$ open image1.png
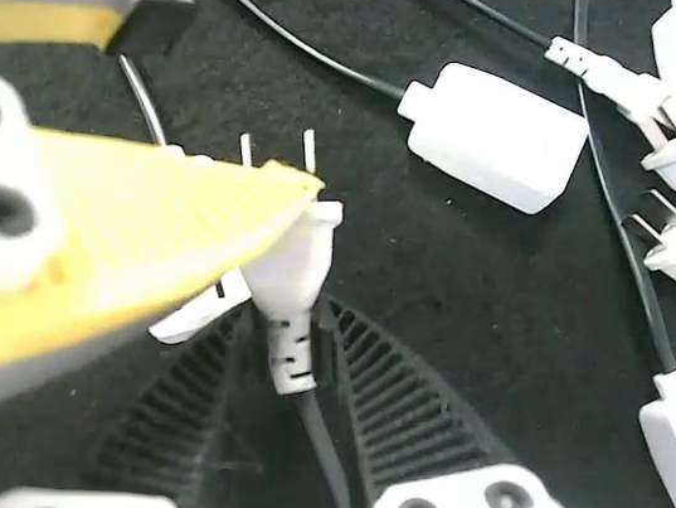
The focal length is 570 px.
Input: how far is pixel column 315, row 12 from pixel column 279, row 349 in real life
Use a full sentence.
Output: From pixel column 279, row 349 to pixel column 315, row 12 it is 5.0 in.
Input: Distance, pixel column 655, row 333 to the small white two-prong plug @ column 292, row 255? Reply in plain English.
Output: Straight-line distance, pixel column 655, row 333 to the small white two-prong plug @ column 292, row 255: 5.2 in.
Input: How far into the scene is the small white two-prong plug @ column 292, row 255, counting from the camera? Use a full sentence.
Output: From where the picture was taken, the small white two-prong plug @ column 292, row 255 is about 4.6 in away.
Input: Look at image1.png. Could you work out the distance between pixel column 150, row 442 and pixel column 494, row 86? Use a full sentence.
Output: The real-world distance between pixel column 150, row 442 and pixel column 494, row 86 is approximately 5.6 in.
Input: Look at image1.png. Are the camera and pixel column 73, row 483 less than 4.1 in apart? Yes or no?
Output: yes
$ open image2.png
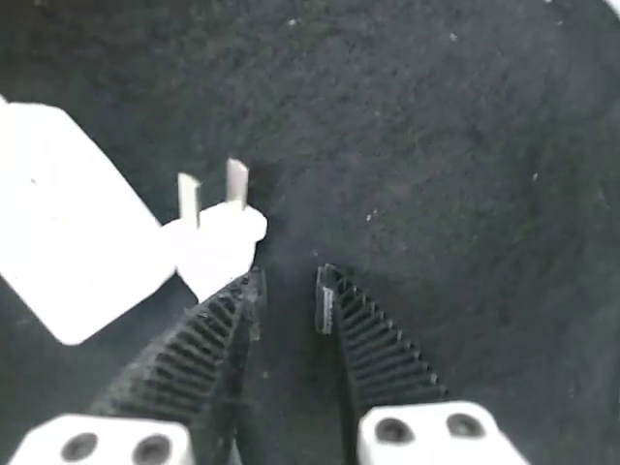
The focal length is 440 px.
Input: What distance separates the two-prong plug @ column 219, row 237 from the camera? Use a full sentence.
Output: The range from the camera to the two-prong plug @ column 219, row 237 is 4.6 in.
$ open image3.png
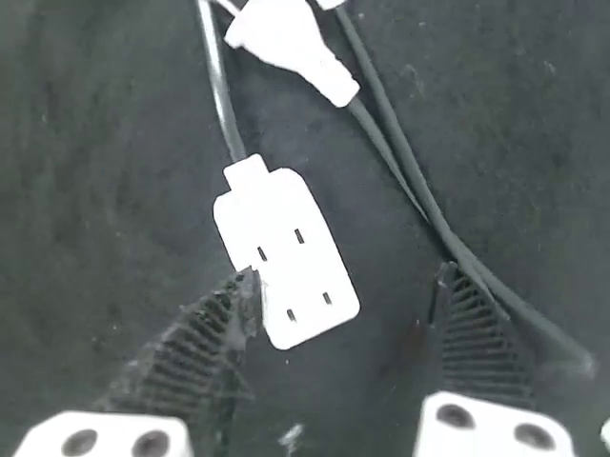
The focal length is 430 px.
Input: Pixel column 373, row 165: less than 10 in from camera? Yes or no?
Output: yes
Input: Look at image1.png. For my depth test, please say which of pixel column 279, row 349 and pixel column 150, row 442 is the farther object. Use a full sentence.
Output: For pixel column 279, row 349 versus pixel column 150, row 442, the deeper object is pixel column 279, row 349.
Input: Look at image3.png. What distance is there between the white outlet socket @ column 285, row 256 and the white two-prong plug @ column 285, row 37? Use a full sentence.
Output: A straight line from the white outlet socket @ column 285, row 256 to the white two-prong plug @ column 285, row 37 would be 2.4 in long.
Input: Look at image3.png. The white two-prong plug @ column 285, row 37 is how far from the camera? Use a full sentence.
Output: The estimated depth of the white two-prong plug @ column 285, row 37 from the camera is 4.8 in.
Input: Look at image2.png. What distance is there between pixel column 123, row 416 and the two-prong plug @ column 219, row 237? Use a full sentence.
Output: From pixel column 123, row 416 to the two-prong plug @ column 219, row 237 it is 2.0 in.
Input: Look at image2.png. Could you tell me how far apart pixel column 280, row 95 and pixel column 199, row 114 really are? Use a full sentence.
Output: A string stretched from pixel column 280, row 95 to pixel column 199, row 114 would measure 0.8 in.
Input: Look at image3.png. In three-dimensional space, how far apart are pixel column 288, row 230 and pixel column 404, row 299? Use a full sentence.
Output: In the real scene, pixel column 288, row 230 and pixel column 404, row 299 are separated by 2.4 in, point to point.
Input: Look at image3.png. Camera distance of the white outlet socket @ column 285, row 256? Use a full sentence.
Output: From the lens, the white outlet socket @ column 285, row 256 is about 4.8 in away.
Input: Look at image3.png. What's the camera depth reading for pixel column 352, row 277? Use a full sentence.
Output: The image puts pixel column 352, row 277 at a depth of 6.0 in.
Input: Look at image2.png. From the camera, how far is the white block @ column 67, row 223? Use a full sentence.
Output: In camera coordinates, the white block @ column 67, row 223 has a depth of 4.2 in.
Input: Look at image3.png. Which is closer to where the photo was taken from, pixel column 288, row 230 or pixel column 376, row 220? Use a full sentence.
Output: Comparing pixel column 288, row 230 and pixel column 376, row 220, the smaller distance from the camera belongs to pixel column 288, row 230.
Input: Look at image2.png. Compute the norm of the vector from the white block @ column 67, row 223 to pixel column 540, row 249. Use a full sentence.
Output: The straight-line distance between the white block @ column 67, row 223 and pixel column 540, row 249 is 4.9 in.
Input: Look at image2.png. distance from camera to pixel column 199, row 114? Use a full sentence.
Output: Looking through the camera, pixel column 199, row 114 is about 4.3 in away.
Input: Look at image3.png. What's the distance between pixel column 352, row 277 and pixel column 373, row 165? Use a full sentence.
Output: In the real scene, pixel column 352, row 277 and pixel column 373, row 165 are separated by 1.6 in, point to point.
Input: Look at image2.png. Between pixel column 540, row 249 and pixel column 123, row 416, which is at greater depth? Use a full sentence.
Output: Comparing pixel column 540, row 249 with pixel column 123, row 416, the object at greater depth is pixel column 540, row 249.
